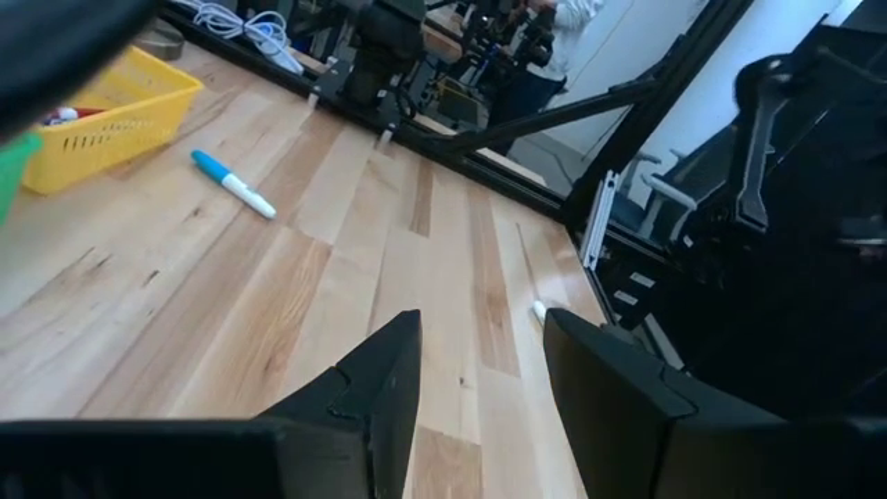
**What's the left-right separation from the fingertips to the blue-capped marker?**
20.5 cm to the left

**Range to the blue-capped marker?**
36.8 cm

